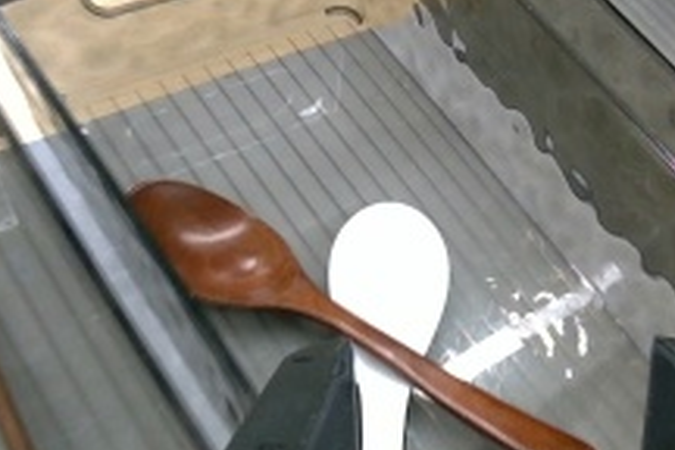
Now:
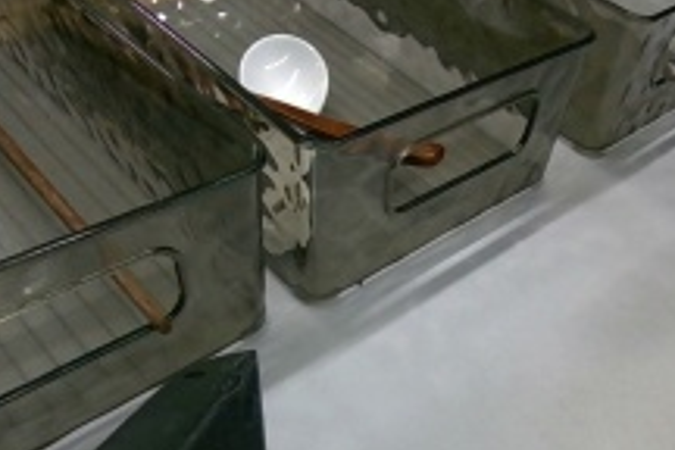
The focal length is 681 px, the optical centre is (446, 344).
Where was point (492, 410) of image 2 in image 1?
out of view
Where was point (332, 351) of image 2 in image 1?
out of view
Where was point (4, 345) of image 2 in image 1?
out of view
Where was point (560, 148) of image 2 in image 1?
out of view
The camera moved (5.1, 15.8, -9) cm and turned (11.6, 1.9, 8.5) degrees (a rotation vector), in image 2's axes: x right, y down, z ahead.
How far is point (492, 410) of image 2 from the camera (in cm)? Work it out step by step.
Same point in image 1: out of view, so can't triangulate
Depth ~ 25.2 cm
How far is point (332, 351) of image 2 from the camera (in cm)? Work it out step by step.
Same point in image 1: out of view, so can't triangulate
Depth ~ 25.6 cm
